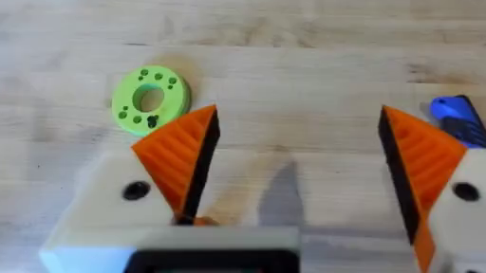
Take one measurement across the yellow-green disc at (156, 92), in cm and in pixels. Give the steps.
True span ≈ 9.1 cm
Edge pixels: (114, 117), (182, 78)
Apparent span = √((182 − 114)² + (117 − 78)²) = 78 px
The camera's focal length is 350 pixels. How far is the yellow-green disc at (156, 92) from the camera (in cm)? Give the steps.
Depth = focal length × true span / apparent span = 350 × 9.1 / 78 = 40.8 cm
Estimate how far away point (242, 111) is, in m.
0.427
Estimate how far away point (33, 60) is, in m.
0.462
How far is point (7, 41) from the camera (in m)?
0.474
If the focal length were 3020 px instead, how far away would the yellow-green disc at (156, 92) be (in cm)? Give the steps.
Depth = focal length × true span / apparent span = 3020 × 9.1 / 78 = 352.3 cm
